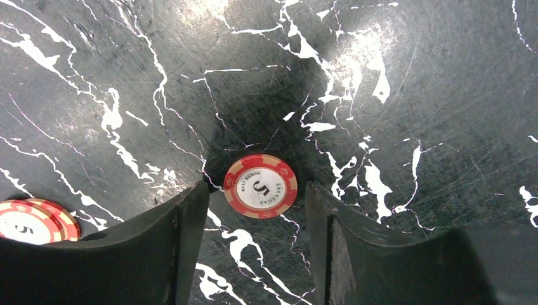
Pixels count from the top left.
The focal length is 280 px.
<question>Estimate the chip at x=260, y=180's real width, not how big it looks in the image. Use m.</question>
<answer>Around 0.039m</answer>
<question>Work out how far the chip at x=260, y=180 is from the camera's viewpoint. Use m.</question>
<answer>Around 0.148m</answer>
